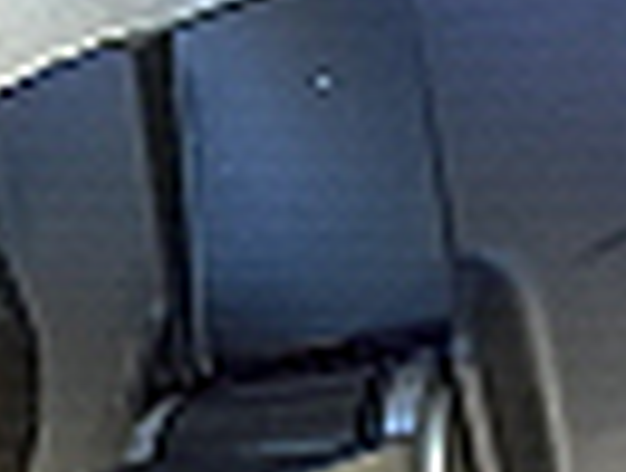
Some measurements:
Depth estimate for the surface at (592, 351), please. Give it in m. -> ~0.456 metres.
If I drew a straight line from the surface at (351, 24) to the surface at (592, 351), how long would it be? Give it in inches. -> ~9.4 inches.
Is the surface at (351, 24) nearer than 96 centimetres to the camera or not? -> Yes.
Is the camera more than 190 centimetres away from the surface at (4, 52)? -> No.
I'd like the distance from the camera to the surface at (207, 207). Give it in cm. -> ~59.8 centimetres.
